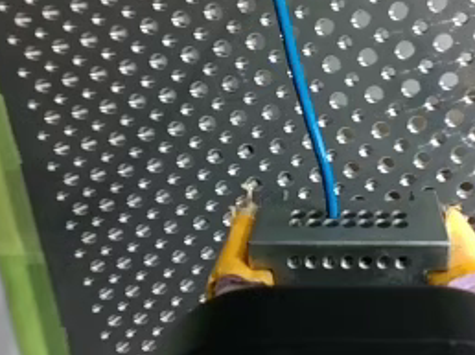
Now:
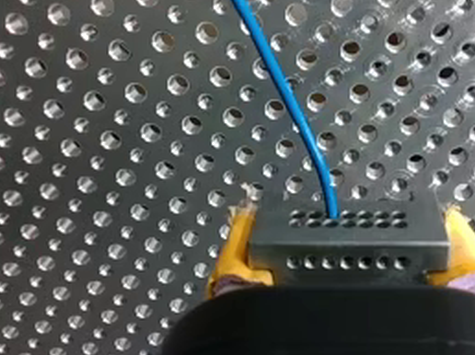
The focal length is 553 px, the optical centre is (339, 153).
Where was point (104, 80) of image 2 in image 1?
[303, 196]
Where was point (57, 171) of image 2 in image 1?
hidden
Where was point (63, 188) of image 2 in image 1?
hidden
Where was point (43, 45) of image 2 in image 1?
[262, 167]
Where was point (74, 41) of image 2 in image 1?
[286, 166]
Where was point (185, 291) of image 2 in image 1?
out of view
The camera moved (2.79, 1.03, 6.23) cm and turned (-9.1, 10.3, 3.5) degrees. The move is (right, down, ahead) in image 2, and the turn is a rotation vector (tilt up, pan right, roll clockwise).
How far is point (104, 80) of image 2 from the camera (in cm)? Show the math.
Match in image 1: (303, 196)
Lens distortion: small
Without the rotation = (303, 196) rotated by (9.1, -10.3, -3.5) degrees = (201, 113)
Shift in x = 201 − 104 = 97 px
Pixels from centre = 201 − 339 = -138 px
Depth = (focal length × move right − pixels from centre × move ahead) / shift = (553 × 2.79 − (-138) × 6.23) / 97 = (1542.87 − (-859.74)) / 97 = 2402.61 / 97 = 24.8 cm
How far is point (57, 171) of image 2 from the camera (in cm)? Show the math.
Match in image 1: hidden, so can't triangulate
Depth by eye ≈ 27.3 cm
